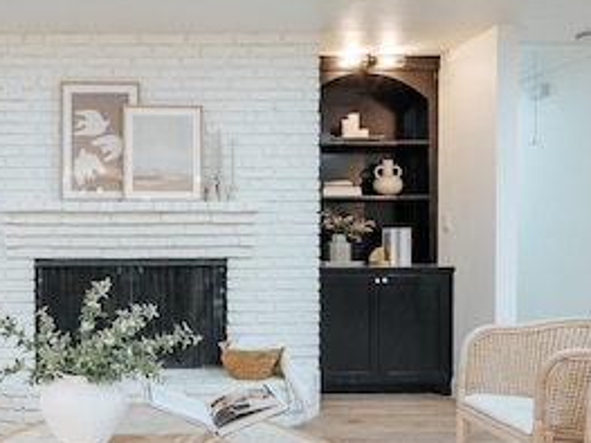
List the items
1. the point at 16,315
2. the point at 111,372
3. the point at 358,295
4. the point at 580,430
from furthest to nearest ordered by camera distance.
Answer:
the point at 358,295, the point at 16,315, the point at 580,430, the point at 111,372

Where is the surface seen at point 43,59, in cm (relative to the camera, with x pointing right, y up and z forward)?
(-160, 104, 413)

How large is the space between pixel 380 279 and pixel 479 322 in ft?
2.16

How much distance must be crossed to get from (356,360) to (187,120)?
1.99m

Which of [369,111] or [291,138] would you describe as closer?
[291,138]

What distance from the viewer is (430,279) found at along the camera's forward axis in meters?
4.98

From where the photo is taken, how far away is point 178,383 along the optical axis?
3924mm

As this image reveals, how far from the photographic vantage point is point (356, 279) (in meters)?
4.85

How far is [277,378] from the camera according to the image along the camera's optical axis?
409 centimetres

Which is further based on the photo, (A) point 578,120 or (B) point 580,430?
(A) point 578,120

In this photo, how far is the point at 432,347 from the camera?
4.97 metres

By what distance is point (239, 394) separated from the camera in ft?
7.59

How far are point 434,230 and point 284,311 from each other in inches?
53.6

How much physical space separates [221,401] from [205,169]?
2.38 meters

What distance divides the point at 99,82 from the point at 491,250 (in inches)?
103

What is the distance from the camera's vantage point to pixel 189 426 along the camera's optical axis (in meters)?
2.25

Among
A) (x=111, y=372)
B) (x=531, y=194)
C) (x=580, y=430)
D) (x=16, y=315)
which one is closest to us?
(x=111, y=372)

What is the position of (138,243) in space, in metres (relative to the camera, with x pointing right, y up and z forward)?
(-1.01, -0.15, 4.24)

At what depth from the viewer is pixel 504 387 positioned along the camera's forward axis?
10.3ft

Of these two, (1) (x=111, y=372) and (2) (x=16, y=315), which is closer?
(1) (x=111, y=372)

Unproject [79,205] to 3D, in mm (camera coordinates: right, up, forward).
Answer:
(-1351, 99, 4095)

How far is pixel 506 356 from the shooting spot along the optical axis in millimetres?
3158

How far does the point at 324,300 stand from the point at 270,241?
598 mm
